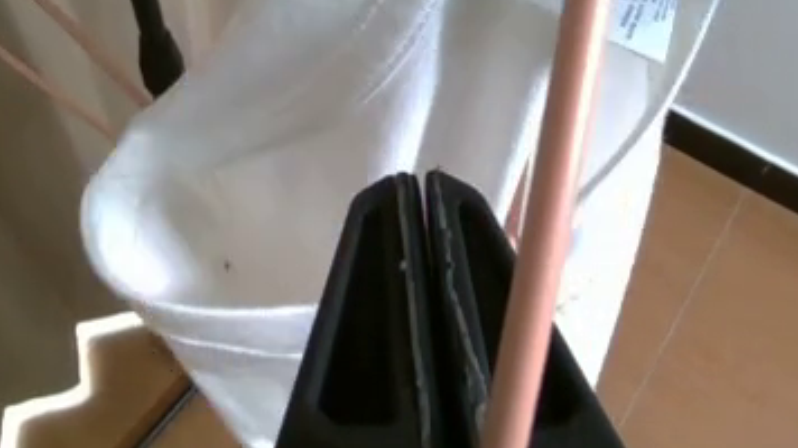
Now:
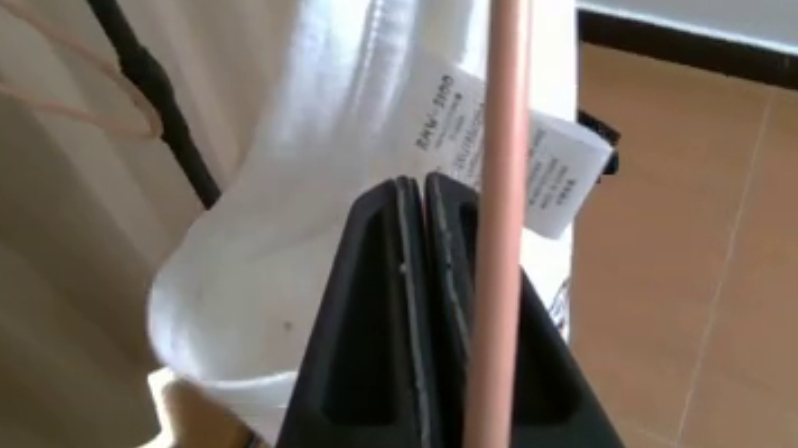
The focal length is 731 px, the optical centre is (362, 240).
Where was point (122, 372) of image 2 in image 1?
[52, 315]
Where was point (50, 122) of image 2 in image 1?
[43, 61]
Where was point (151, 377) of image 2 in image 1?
[80, 326]
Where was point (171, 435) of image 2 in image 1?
[88, 389]
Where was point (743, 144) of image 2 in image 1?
[707, 237]
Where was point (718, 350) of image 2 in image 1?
[636, 430]
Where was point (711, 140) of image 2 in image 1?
[679, 225]
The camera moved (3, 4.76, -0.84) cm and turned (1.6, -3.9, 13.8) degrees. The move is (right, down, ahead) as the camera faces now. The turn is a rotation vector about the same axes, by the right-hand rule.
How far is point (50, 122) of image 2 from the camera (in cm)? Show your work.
In image 1: (43, 61)
Lens distortion: small
With the camera's turn undone = (43, 61) rotated by (-1.6, 3.9, -13.8) degrees = (72, 160)
Disparity in y = 160 - 122 = 38 px
Pixels from centre = 160 - 240 = -80 px
Depth = (focal length * move down - pixels from centre * move ahead) / disparity = (731 * 4.76 - (-80) * (-0.84)) / 38 = (3479.56 - 67.2) / 38 = 3412.36 / 38 = 89.8 cm
